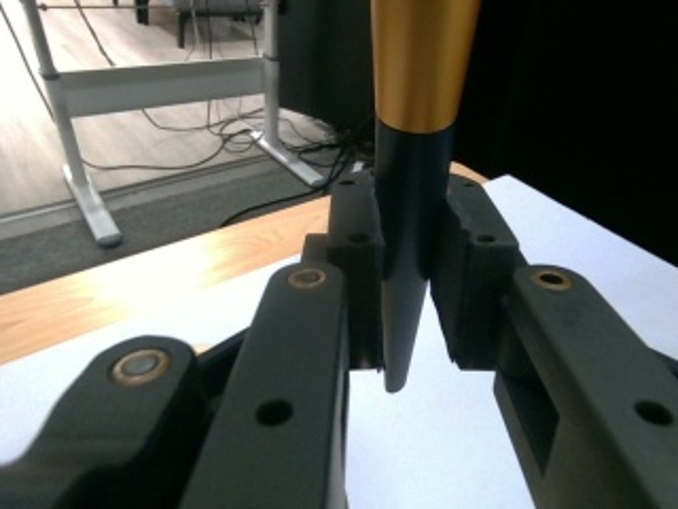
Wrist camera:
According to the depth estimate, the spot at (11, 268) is 1.35 meters from the camera.
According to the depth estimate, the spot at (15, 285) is 1.30 meters from the camera.
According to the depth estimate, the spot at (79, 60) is 2.65 meters from the camera.
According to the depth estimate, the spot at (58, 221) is 1.53 meters from the camera.
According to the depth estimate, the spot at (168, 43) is 3.16 meters from the camera.
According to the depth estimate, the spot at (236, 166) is 1.97 meters from the camera.
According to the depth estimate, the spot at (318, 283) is 0.08 meters from the camera.
